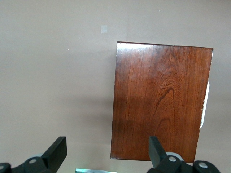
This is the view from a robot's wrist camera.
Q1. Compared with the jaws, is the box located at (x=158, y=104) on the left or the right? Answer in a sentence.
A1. Relative to my fingers, the box located at (x=158, y=104) is on my right.

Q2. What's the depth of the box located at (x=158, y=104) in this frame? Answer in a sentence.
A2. In this image, the depth of the box located at (x=158, y=104) is roughly 15 inches.

